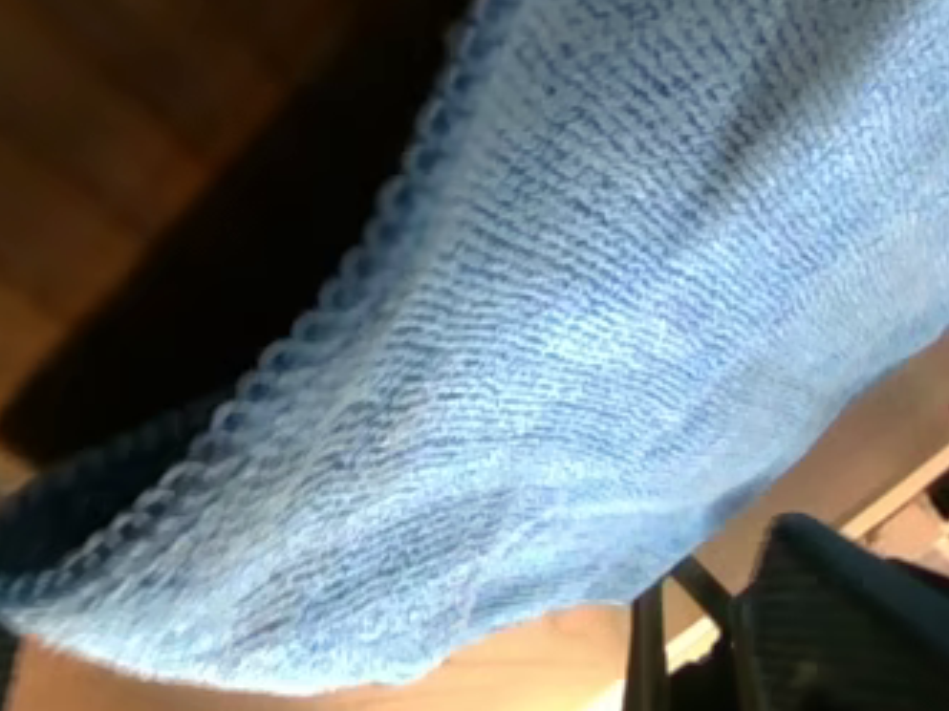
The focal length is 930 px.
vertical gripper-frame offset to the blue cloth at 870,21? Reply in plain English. The gripper-frame vertical offset from the gripper line to the blue cloth at 870,21 comes out to 46 mm up.
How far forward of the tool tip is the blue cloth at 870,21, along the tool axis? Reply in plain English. For the fingertips to be even with the blue cloth at 870,21, the arm must advance 39 mm.
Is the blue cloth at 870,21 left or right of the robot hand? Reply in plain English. To line up with the blue cloth at 870,21, the gripper must shift right.
